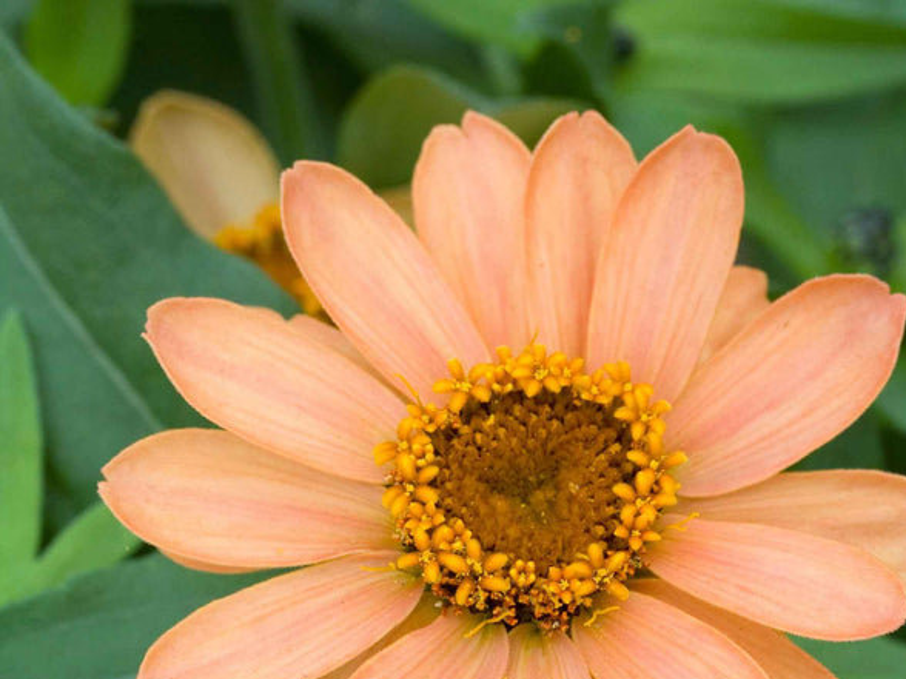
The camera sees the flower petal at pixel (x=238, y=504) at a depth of thirteen centimetres.
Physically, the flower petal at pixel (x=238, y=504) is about two centimetres in length.
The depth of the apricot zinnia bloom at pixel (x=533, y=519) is thirteen centimetres.
